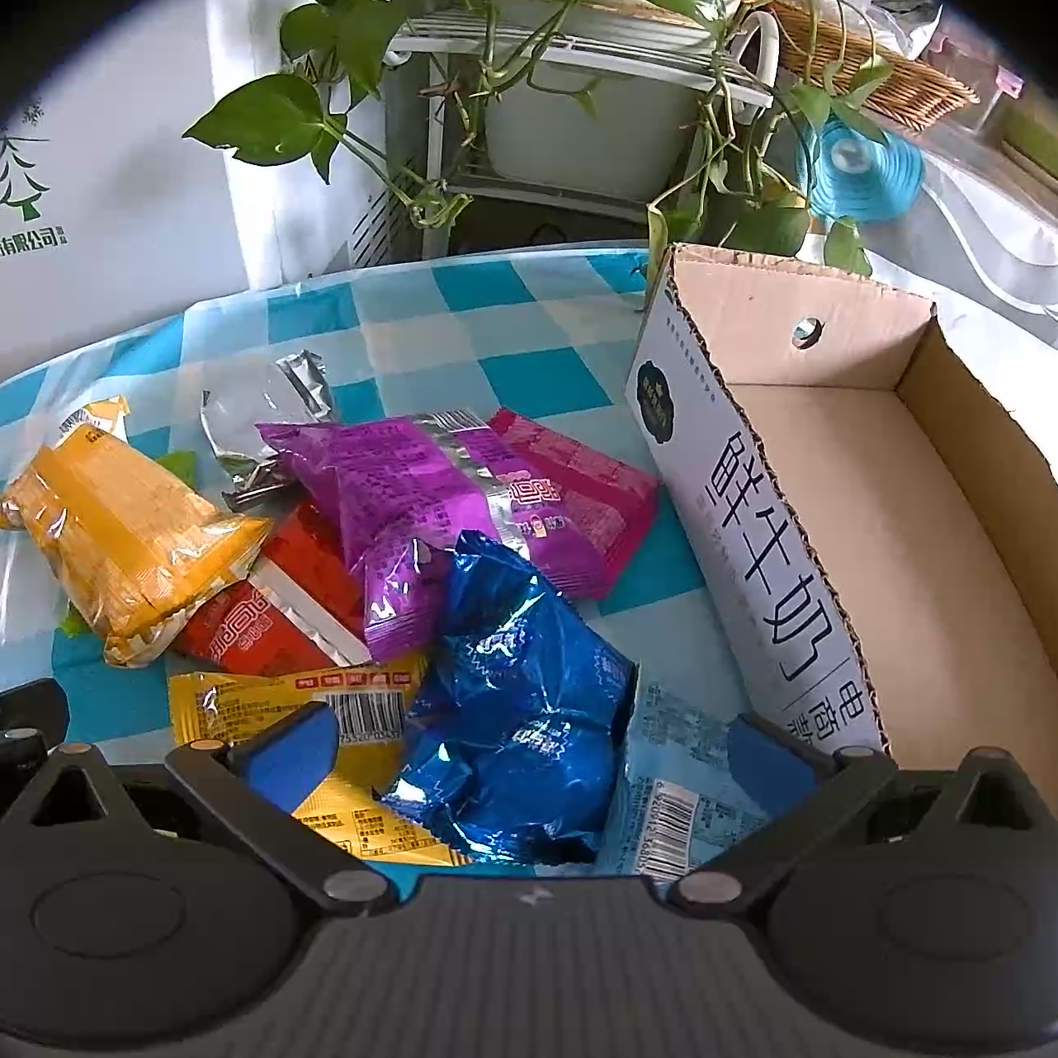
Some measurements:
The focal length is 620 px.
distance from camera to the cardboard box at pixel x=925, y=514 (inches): 11
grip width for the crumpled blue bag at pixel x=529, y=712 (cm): 6
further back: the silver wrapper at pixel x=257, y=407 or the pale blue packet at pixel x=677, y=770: silver wrapper
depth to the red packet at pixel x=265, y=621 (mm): 186
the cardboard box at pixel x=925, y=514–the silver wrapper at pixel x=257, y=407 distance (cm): 33
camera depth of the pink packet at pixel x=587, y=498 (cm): 25
